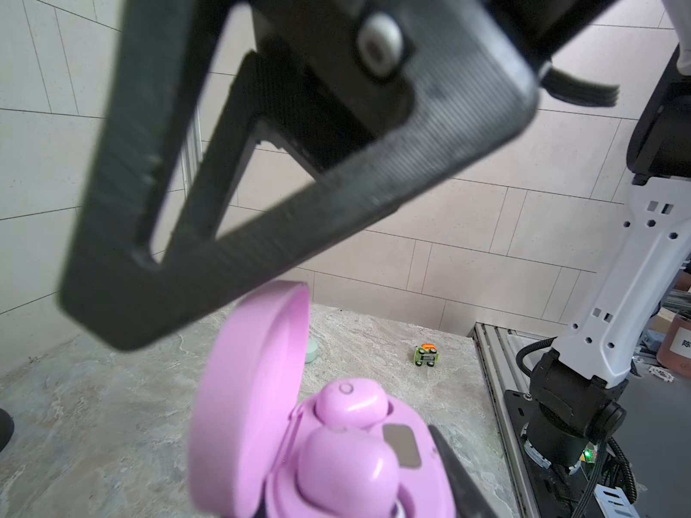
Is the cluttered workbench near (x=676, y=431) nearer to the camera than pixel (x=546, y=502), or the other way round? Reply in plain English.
Comparing pixel (x=546, y=502) and the cluttered workbench near (x=676, y=431), the smaller distance from the camera belongs to pixel (x=546, y=502).

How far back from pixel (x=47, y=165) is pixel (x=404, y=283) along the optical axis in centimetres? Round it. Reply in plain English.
Pixel (x=404, y=283) is farther from the camera than pixel (x=47, y=165) by 23 centimetres.

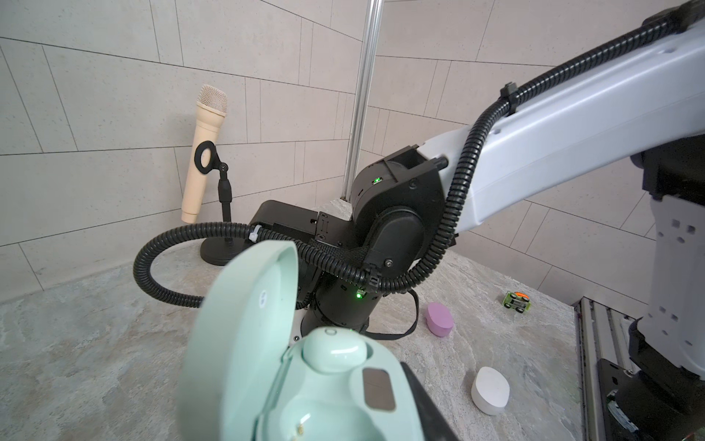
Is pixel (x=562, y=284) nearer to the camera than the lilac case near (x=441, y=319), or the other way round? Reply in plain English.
Comparing the lilac case near (x=441, y=319) and pixel (x=562, y=284), the smaller distance from the camera belongs to the lilac case near (x=441, y=319).

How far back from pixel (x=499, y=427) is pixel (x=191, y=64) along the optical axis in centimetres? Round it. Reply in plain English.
Pixel (x=191, y=64) is farther from the camera than pixel (x=499, y=427) by 14 centimetres.

